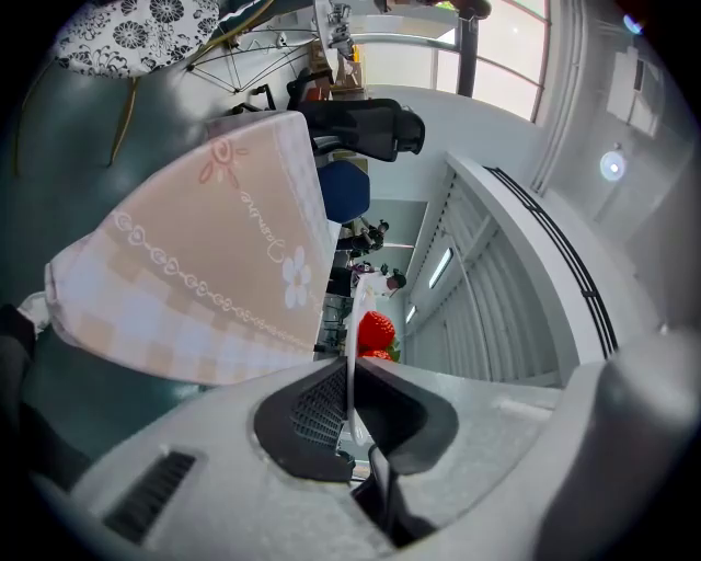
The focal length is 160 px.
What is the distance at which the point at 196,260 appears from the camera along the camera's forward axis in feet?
0.513

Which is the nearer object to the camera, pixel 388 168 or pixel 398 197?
pixel 388 168

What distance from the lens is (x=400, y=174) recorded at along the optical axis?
3.177 m

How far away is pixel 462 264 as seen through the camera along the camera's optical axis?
8.110ft

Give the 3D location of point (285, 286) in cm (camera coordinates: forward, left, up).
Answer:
(38.0, 15.6, -2.1)

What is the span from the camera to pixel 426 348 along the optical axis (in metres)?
4.076

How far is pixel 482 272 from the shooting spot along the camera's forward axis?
7.168ft

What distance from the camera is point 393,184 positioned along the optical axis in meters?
3.407

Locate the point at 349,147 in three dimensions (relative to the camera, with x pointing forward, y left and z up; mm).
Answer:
(979, 3, 910)

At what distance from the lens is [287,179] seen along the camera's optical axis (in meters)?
0.343

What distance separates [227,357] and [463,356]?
3.331m

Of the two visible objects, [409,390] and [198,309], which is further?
[198,309]

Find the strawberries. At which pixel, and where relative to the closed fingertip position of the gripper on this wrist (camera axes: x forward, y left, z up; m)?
(376,329), offset (0.023, -0.013, 0.011)

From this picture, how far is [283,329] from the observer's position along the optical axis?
0.371 meters

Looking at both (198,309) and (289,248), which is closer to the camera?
(198,309)

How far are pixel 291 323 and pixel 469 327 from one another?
306.3cm

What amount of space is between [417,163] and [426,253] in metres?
2.855

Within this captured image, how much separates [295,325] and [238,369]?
0.724ft
